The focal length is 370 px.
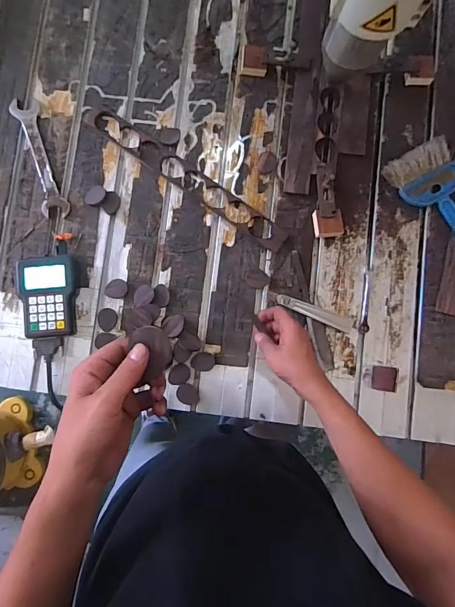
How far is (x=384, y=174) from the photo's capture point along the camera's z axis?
0.753m

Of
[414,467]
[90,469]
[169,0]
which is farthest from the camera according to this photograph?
[414,467]

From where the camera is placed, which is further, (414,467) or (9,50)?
(414,467)

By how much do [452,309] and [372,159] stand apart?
33.0cm

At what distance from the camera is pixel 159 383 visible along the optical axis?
0.329 meters

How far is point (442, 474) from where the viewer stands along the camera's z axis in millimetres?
1247

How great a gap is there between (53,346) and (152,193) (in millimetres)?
347

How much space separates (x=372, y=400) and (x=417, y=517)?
0.324m

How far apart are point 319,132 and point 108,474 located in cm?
71.7

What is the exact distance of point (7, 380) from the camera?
0.660 m

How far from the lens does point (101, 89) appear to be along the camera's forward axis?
73.7cm

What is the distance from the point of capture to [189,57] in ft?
2.505

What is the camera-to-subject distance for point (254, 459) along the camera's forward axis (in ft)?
1.525

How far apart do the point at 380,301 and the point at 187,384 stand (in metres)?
0.399

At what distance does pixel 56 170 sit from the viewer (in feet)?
2.315

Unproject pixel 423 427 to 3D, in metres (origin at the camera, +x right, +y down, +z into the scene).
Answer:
(0.356, 0.229, 0.713)

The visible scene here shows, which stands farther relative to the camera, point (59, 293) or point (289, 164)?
point (289, 164)

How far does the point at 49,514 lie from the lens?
276 mm

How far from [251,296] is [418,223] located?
358mm

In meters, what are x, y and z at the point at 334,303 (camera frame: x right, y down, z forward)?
(0.199, 0.001, 0.729)

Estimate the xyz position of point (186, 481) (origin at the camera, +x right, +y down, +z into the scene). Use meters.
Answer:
(-0.043, 0.184, 0.377)

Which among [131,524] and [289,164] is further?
[289,164]

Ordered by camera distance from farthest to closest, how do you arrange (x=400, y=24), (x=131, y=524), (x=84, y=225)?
(x=84, y=225) > (x=400, y=24) > (x=131, y=524)
